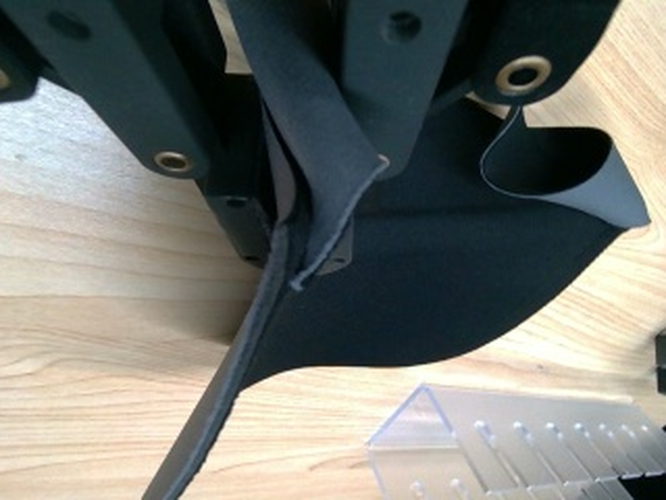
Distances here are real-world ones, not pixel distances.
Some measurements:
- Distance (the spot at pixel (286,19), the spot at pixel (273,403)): 20.4 centimetres
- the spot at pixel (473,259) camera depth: 20.6 centimetres
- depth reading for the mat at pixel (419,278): 20.2 centimetres
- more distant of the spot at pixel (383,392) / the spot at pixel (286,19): The spot at pixel (383,392)
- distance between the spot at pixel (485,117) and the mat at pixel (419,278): 7.3 centimetres
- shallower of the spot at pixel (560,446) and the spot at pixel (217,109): The spot at pixel (217,109)
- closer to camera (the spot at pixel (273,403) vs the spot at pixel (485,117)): The spot at pixel (485,117)
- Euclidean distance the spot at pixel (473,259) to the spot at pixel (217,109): 15.6 centimetres
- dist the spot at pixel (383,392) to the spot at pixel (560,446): 13.0 centimetres
